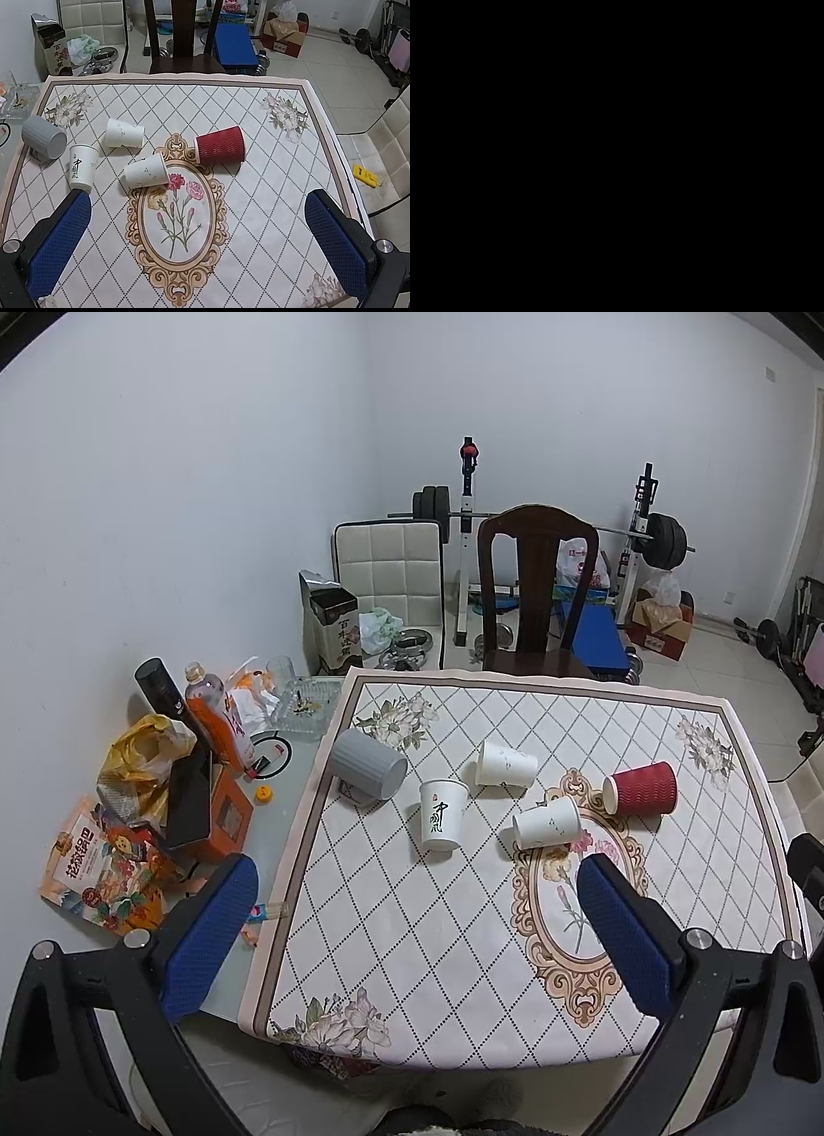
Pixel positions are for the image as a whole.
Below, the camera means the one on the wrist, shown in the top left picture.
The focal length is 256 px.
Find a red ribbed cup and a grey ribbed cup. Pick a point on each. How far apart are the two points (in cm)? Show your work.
Red ribbed cup: at (221, 147), depth ≈ 55.1 cm
Grey ribbed cup: at (45, 142), depth ≈ 51.2 cm
Difference across the image ≈ 40.2 cm
Depth difference = 55.1 - 51.2 = 3.9 cm
Distance = sqrt(difference across the image^2 + depth difference^2) = sqrt(40.2^2 + 3.9^2) = 40.4 cm
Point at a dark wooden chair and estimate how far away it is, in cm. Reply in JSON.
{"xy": [185, 18], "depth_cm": 125.2}
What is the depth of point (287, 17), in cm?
202.6
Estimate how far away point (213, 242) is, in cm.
47.0
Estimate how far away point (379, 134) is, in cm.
99.2
